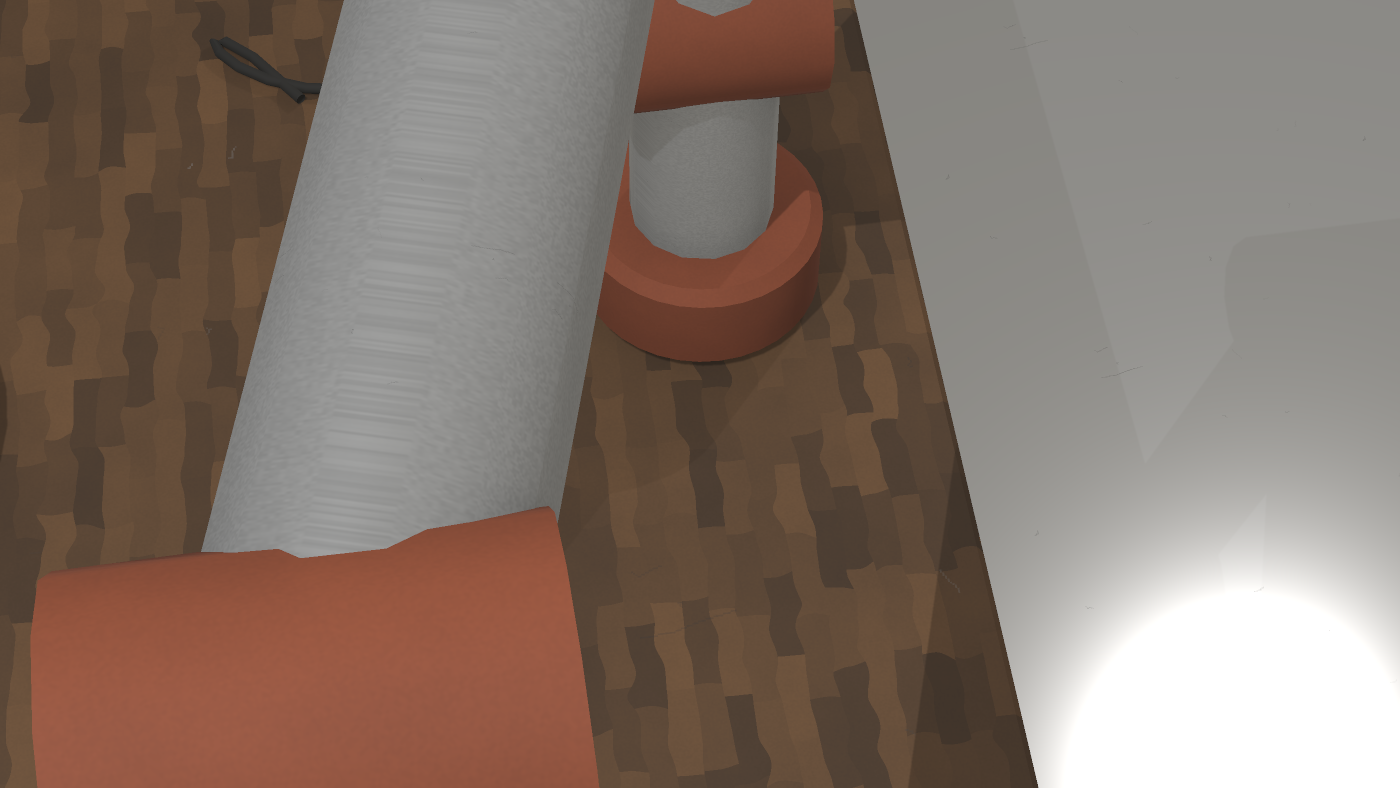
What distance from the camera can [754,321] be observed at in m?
0.811

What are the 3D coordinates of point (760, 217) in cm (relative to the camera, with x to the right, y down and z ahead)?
(1.8, -5.4, 80.5)

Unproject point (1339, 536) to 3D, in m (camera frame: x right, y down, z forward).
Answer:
(0.438, 0.098, 1.806)

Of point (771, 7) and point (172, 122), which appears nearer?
point (771, 7)

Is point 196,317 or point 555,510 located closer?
point 555,510

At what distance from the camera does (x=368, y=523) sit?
1.050 feet

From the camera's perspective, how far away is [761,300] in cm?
80.4

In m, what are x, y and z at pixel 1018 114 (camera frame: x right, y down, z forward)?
(0.246, -0.216, 2.035)

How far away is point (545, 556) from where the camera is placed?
0.314 metres

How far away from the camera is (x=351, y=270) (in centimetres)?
33.9

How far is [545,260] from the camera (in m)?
0.347

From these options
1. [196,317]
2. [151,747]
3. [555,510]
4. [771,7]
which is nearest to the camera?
[151,747]

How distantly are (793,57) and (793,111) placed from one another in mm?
159

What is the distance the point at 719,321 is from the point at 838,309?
0.051 meters

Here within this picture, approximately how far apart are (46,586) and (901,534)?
0.494 metres

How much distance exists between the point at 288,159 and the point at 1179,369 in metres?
1.125

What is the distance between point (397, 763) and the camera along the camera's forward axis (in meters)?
0.300

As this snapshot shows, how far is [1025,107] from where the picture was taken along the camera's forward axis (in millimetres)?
2039

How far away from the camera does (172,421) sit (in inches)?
31.88

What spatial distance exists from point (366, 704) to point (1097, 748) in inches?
56.99

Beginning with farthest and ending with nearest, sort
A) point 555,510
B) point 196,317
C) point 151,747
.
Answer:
point 196,317 → point 555,510 → point 151,747

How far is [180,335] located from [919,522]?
23.9 centimetres
